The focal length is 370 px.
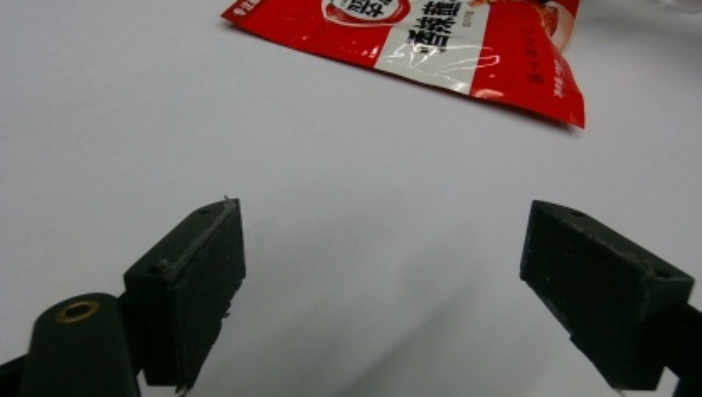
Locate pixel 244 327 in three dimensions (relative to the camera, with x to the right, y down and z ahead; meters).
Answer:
(-0.037, 0.045, 0.126)

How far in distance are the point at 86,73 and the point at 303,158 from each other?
12.6 centimetres

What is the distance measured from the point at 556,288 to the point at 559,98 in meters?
0.170

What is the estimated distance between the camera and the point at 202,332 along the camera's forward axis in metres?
0.074

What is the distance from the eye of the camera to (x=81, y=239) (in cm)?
13.7

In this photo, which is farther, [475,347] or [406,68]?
[406,68]

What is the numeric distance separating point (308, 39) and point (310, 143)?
9.0cm

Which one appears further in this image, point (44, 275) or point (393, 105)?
point (393, 105)

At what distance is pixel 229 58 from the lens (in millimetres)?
214

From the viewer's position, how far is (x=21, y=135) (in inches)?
6.35

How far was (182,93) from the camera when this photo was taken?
19.1 centimetres

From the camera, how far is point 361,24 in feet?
0.809

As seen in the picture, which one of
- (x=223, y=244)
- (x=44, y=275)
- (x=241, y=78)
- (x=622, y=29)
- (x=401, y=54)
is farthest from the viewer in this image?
(x=622, y=29)

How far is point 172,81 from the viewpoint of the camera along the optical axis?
0.195m

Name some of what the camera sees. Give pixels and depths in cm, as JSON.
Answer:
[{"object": "packet", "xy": [433, 37], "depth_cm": 23.7}]

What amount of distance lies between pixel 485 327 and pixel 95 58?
0.776ft

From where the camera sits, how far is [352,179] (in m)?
0.172

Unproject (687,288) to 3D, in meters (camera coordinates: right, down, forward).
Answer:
(0.059, 0.016, 0.063)
